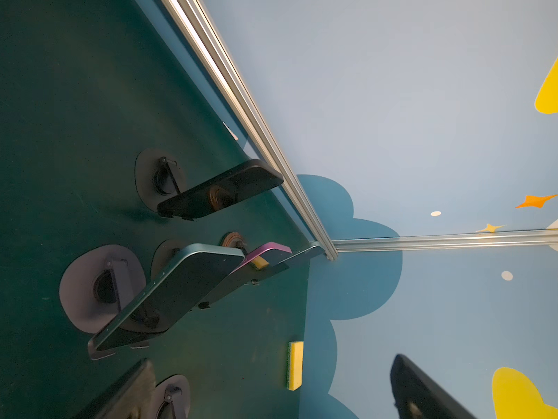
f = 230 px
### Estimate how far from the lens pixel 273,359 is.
54.9 cm

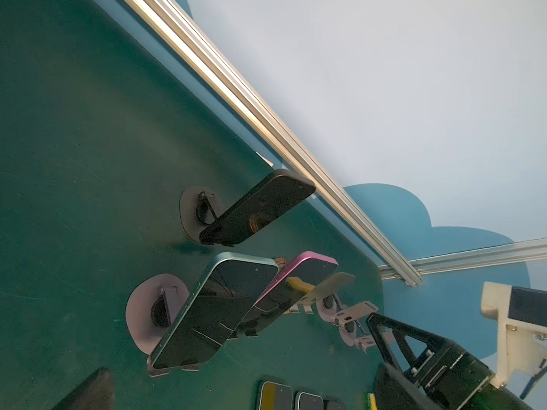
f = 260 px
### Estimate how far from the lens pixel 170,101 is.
38.2 cm

